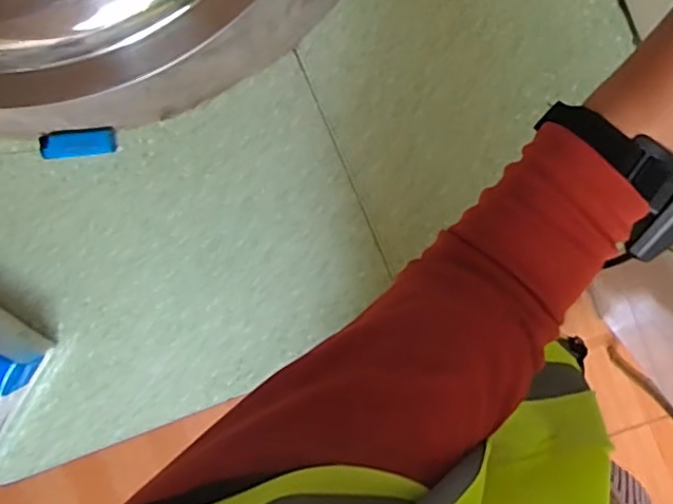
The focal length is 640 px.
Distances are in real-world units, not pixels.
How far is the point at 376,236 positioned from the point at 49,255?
0.35 m

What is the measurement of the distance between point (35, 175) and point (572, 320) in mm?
999

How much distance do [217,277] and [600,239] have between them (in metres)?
0.44

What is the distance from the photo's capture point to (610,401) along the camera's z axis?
4.108 feet

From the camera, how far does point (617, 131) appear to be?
0.31 meters

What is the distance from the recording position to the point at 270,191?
0.65 metres

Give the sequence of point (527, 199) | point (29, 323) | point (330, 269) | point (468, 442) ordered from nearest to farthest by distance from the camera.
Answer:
point (468, 442) → point (527, 199) → point (330, 269) → point (29, 323)

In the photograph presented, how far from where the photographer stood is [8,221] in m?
0.70

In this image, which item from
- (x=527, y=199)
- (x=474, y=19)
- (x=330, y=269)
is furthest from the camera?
(x=330, y=269)

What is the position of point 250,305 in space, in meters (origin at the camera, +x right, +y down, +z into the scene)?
(-0.085, 0.052, 0.670)

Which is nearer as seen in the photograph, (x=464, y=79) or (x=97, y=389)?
(x=464, y=79)

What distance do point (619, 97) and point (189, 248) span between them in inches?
18.77

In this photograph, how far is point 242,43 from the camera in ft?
1.95

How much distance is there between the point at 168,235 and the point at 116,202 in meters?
0.06

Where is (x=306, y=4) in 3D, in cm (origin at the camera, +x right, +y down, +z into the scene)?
(-2.9, -23.7, 59.3)

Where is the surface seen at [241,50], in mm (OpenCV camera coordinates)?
(-90, -193, 601)

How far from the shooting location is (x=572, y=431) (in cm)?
38.1

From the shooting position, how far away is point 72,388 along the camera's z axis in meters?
0.74

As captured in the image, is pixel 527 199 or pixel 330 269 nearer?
pixel 527 199

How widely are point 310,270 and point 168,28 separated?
26.6cm

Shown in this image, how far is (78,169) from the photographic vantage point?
67.3 centimetres

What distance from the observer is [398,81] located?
0.60 m
